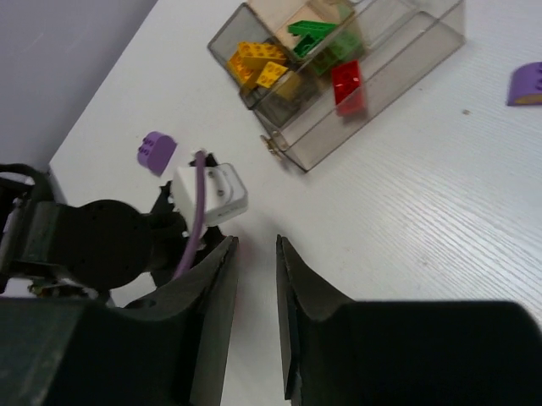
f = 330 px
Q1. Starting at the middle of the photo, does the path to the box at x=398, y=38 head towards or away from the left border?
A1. away from

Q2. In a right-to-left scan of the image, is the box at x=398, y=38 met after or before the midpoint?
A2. before

